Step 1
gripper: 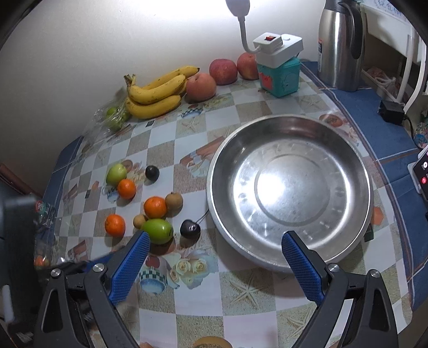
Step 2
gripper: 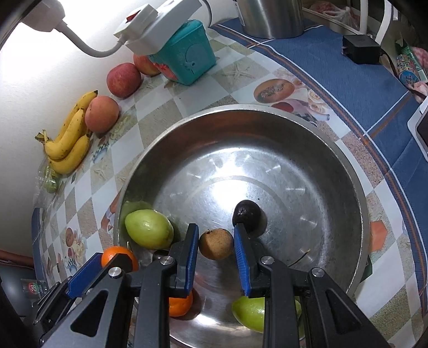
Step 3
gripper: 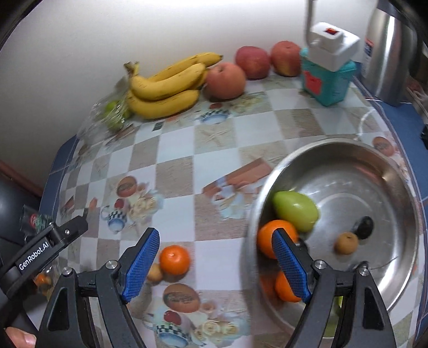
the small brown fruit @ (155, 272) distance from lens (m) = 0.174
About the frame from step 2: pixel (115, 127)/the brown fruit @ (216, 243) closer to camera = brown fruit @ (216, 243)
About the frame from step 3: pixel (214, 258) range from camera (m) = 0.184
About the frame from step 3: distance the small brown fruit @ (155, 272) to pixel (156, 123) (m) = 0.275
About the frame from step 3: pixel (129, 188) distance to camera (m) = 0.271
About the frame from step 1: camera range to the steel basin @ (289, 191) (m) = 0.225
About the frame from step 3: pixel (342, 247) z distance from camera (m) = 0.128
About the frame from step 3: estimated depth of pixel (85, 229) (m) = 0.141
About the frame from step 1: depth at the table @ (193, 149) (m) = 0.311
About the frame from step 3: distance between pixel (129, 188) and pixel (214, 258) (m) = 0.189
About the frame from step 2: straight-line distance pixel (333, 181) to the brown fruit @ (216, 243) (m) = 0.107
